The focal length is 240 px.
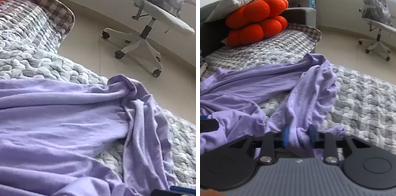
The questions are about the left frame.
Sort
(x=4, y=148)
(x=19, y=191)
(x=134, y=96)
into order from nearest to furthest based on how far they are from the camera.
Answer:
1. (x=19, y=191)
2. (x=4, y=148)
3. (x=134, y=96)

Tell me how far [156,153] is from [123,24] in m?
2.156

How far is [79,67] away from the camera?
390 millimetres

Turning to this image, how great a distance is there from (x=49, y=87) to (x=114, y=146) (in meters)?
0.108

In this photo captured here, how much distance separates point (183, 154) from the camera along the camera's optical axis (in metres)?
0.355

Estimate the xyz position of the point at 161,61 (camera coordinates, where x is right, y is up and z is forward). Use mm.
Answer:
(603, 365, 2235)

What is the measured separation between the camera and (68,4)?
7.091 feet

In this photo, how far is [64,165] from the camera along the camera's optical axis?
21.3 cm

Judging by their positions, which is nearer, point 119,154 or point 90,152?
point 90,152

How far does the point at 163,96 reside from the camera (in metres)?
1.626

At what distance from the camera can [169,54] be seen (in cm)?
241.8

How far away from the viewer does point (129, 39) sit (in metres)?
1.953

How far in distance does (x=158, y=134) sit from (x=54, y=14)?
20.94 inches

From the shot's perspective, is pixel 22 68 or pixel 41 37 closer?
pixel 22 68

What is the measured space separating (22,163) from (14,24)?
38.3 cm

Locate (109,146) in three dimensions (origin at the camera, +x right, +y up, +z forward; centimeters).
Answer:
(1.5, -5.7, 28.3)

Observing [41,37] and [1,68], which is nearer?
[1,68]

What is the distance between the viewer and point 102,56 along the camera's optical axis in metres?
1.621

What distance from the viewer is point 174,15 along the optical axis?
1.692 meters

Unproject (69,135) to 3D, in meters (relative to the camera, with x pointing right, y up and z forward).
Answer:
(-0.031, -0.040, 0.257)

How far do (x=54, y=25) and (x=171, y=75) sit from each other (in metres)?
1.557

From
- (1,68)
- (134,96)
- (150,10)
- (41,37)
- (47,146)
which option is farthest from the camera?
(150,10)

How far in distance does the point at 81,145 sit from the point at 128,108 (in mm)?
121
